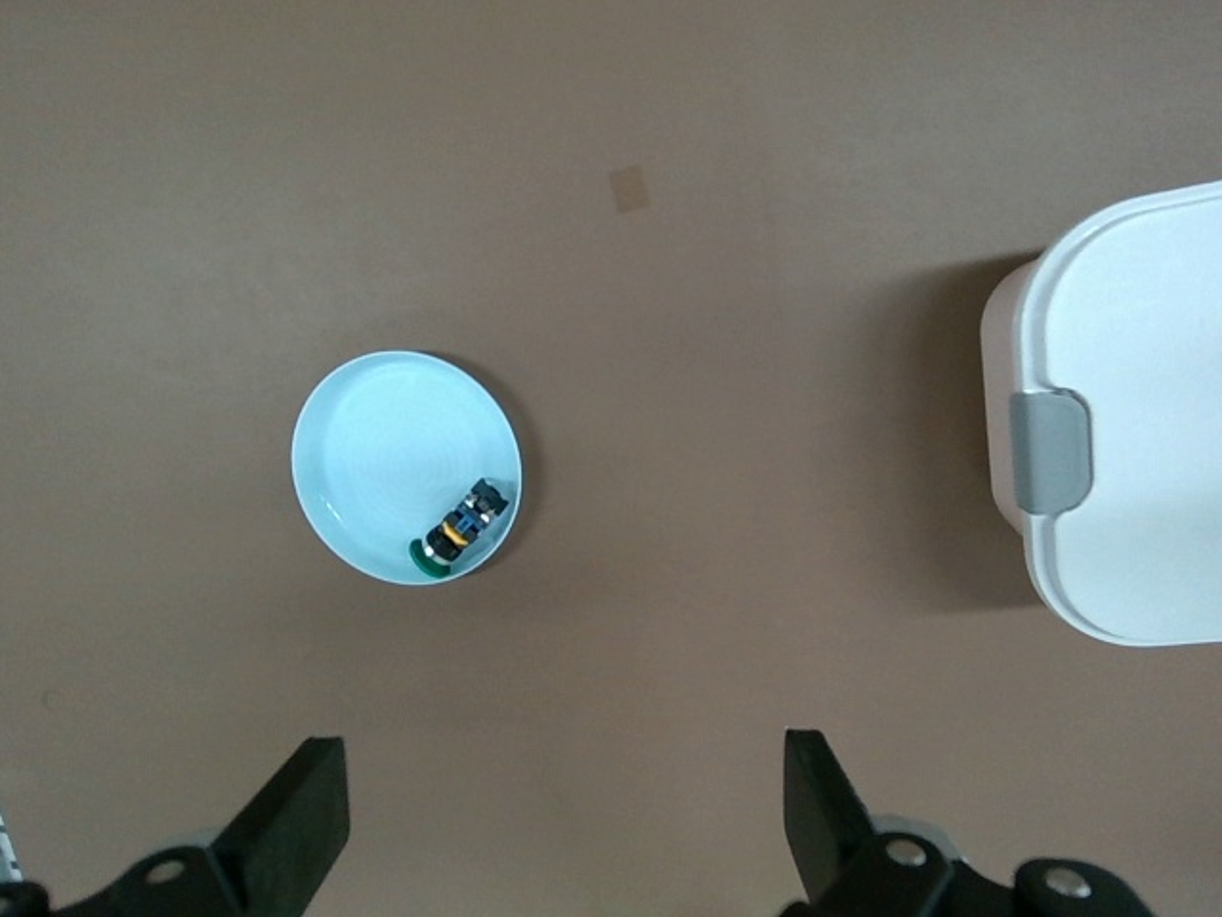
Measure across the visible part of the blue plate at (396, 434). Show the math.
Actual span ~ 18.2 cm
Opposite edges: (407, 352), (407, 583)
Span in pixels = 583 - 352 = 231 px
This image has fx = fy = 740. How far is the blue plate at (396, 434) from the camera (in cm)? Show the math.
Depth = focal length * actual span / span in pixels = 740 * 18.2 / 231 = 58.3 cm
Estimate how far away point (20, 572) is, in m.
0.65
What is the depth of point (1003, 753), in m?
0.58
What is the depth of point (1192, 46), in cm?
46.8
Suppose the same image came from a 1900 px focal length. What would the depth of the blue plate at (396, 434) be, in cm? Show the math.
Depth = focal length * actual span / span in pixels = 1900 * 18.2 / 231 = 149.7 cm
